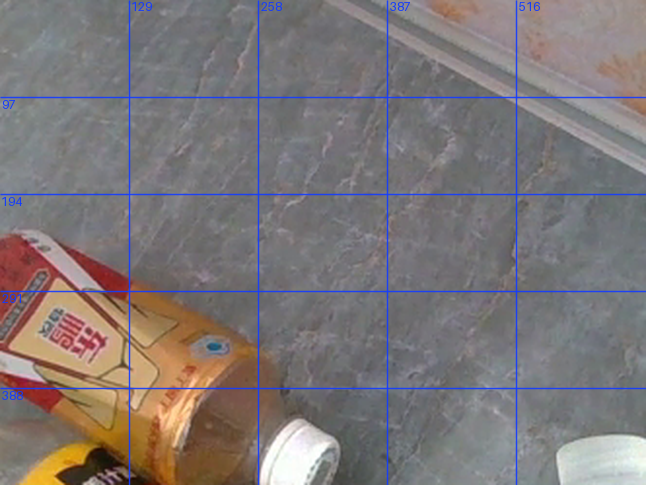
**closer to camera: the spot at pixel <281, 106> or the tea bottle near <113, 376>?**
tea bottle near <113, 376>

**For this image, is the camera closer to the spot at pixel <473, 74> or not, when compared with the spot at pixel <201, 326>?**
no

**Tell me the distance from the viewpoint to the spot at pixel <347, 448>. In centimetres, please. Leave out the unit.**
31.5

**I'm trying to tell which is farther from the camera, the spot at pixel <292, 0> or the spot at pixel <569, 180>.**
spot at pixel <292, 0>

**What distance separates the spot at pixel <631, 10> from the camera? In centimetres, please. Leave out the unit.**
36.1

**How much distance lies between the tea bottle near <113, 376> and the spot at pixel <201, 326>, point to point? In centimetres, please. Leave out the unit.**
3.8

